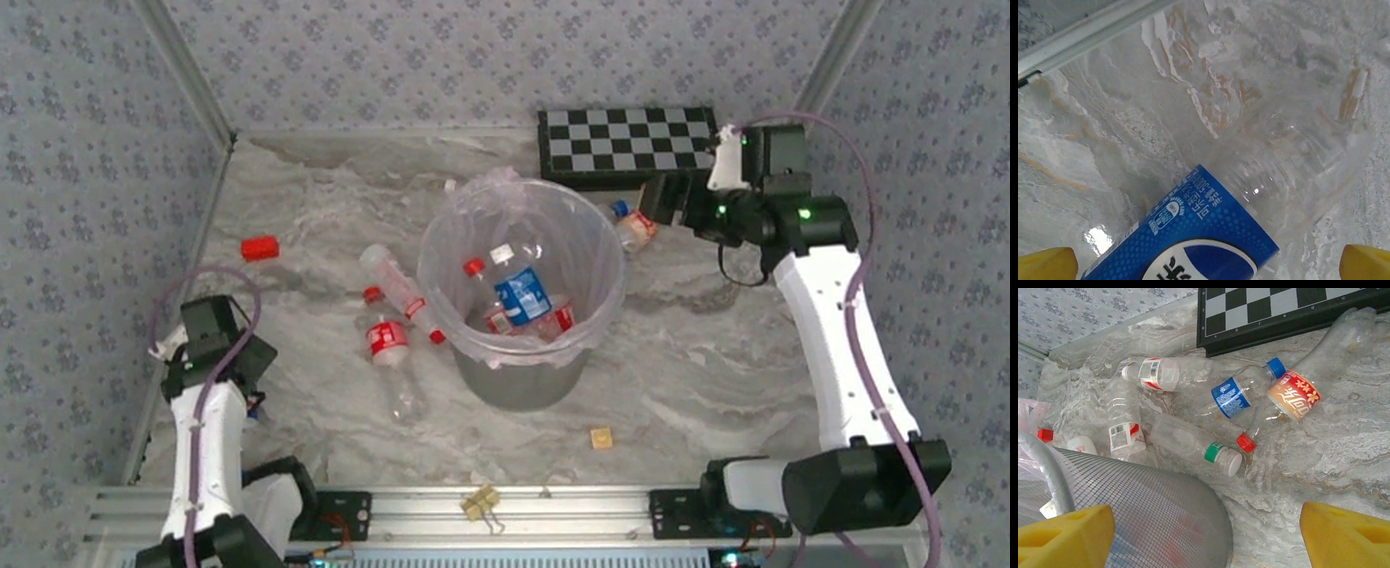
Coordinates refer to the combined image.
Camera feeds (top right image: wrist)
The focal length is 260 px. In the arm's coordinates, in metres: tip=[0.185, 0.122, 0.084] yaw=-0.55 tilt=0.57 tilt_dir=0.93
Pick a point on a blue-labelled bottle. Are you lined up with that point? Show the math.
Blue-labelled bottle: at (1206, 263)
Going straight down, the gripper lands at: (1206, 261)
Gap right in the picture ~ 0.001 m
Gap up in the picture ~ -0.001 m
Picture right, in the arm's axes = (cos(yaw), sin(yaw)) = (cos(-0.55), sin(-0.55)) = (0.853, -0.523)
Picture up, in the arm's axes = (-sin(yaw), cos(yaw)) = (0.523, 0.853)
Move = gap right * picture right + gap up * picture up = 0.001 * (0.853, -0.523) + (-0.001) * (0.523, 0.853) = (0.000, -0.001) m
Goal = tip + move = (0.185, 0.122) + (0.000, -0.001) = (0.185, 0.121) m
Distance to move = sqrt(0.000**2 + (-0.001)**2) = 0.001 m
Lined up (within 0.02 m)? 0.001 < 0.02, so yes
